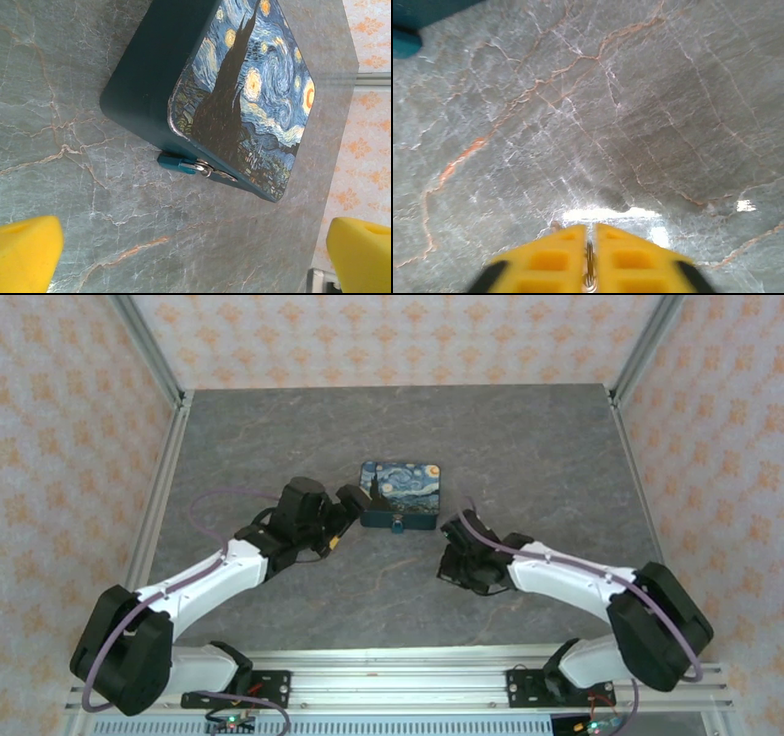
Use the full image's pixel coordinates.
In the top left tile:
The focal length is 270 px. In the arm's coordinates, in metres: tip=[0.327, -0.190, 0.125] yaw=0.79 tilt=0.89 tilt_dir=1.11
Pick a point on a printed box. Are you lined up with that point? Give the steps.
Printed box: at (235, 82)
Going straight down, the gripper lands at: (57, 164)
Error right in the picture ~ 0.084 m
Error up in the picture ~ 0.049 m
Picture right, in the arm's axes = (cos(yaw), sin(yaw)) = (cos(0.79), sin(0.79)) = (0.704, 0.710)
Picture up, in the arm's axes = (-sin(yaw), cos(yaw)) = (-0.710, 0.704)
Move = error right * picture right + error up * picture up = 0.084 * (0.704, 0.710) + 0.049 * (-0.710, 0.704) = (0.024, 0.094) m
Goal = tip + move = (0.327, -0.190) + (0.024, 0.094) = (0.351, -0.096) m
Length of the move = sqrt(0.024**2 + 0.094**2) = 0.097 m
Lined up (within 0.02 m)? 0.097 >= 0.02, so no
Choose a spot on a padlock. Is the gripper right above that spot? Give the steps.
Padlock: at (173, 163)
Going straight down, the gripper lands at: (57, 164)
Error right in the picture ~ 0.082 m
Error up in the picture ~ -0.016 m
Picture right, in the arm's axes = (cos(yaw), sin(yaw)) = (cos(0.79), sin(0.79)) = (0.704, 0.710)
Picture up, in the arm's axes = (-sin(yaw), cos(yaw)) = (-0.710, 0.704)
Move = error right * picture right + error up * picture up = 0.082 * (0.704, 0.710) + (-0.016) * (-0.710, 0.704) = (0.069, 0.047) m
Goal = tip + move = (0.327, -0.190) + (0.069, 0.047) = (0.396, -0.143) m
Length of the move = sqrt(0.069**2 + 0.047**2) = 0.083 m
Lined up (within 0.02 m)? 0.083 >= 0.02, so no
